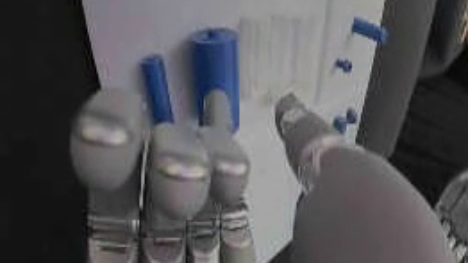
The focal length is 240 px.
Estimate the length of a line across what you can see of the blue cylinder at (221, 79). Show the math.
Actual size ≈ 3.0 cm
Endpoints: (193, 79), (238, 79)
Size in pixels = 238 - 193 = 45 px
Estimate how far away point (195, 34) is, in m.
0.150
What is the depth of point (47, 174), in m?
0.124
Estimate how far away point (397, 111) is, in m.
0.598
